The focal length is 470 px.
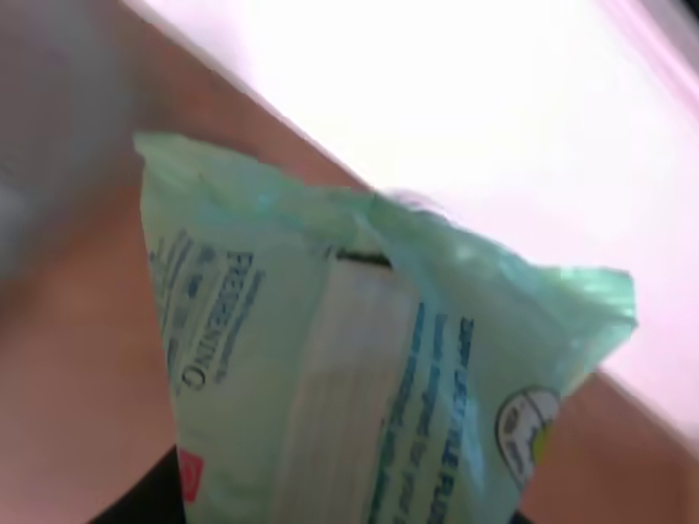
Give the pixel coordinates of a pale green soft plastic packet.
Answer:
(364, 363)

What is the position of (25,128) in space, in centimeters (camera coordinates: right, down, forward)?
(-33.3, -13.7, 45.5)

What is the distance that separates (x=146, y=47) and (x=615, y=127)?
21.13 inches

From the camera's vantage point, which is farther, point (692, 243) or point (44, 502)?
point (692, 243)

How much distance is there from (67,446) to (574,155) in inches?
23.33

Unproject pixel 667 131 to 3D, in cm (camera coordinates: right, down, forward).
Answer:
(31.3, -12.9, 49.4)

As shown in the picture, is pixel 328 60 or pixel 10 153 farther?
pixel 328 60

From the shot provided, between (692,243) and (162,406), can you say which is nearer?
(162,406)

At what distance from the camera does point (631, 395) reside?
92.2 centimetres

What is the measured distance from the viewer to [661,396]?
928 mm

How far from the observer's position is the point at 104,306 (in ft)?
1.488

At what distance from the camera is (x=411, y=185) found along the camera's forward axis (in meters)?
0.655

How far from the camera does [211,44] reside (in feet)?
1.818

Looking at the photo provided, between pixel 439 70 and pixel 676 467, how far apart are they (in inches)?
35.29

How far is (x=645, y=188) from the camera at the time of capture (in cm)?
55.4

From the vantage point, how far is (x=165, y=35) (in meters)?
0.576

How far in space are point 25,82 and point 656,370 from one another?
3.362 ft

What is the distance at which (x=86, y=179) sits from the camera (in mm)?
477
